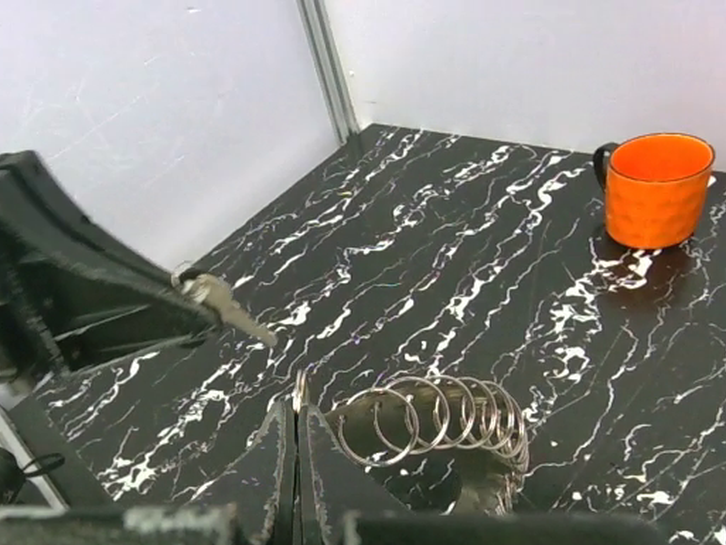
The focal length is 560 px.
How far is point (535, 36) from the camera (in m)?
0.657
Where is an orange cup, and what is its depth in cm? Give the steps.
Pixel: (654, 176)
Opposite edges: (648, 135), (671, 245)
Apparent size = √((671 - 648)² + (245 - 135)²) = 112 px
Real size ≈ 11.5 cm
Distance = focal length × real size / apparent size = 560 × 11.5 / 112 = 57.5 cm
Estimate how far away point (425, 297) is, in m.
0.620
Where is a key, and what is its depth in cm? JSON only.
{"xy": [210, 290], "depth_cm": 26.9}
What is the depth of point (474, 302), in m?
0.593
